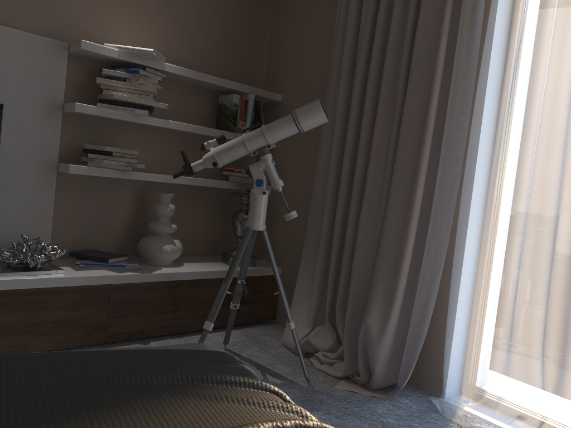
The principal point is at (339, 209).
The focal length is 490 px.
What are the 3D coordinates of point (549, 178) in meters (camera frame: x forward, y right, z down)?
(2.08, 0.89, -0.13)

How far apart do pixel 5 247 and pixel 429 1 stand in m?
2.49

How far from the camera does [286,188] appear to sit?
341 centimetres

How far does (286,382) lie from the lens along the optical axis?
244 centimetres

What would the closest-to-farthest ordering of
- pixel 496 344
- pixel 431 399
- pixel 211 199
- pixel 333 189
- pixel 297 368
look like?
pixel 496 344
pixel 431 399
pixel 297 368
pixel 333 189
pixel 211 199

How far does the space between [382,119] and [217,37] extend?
1.46 metres

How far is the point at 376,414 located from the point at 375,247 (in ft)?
2.65

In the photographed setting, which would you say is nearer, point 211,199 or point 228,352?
point 228,352

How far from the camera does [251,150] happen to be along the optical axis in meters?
2.39

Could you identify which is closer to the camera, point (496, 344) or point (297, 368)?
point (496, 344)

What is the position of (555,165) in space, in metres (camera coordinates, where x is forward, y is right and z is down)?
(2.07, 0.91, -0.18)

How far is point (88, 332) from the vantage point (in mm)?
2537

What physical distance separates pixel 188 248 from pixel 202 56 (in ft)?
4.28

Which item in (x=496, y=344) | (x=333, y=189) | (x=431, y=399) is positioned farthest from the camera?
(x=333, y=189)

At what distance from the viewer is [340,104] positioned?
2.86m

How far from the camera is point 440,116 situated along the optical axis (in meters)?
2.46

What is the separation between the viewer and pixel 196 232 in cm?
340

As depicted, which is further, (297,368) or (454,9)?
(297,368)

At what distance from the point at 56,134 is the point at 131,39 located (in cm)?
73

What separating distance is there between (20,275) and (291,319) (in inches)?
51.4

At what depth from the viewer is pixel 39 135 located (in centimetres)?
263

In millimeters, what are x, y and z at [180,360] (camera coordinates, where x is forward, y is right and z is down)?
(1013, -329, 313)

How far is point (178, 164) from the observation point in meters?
3.25
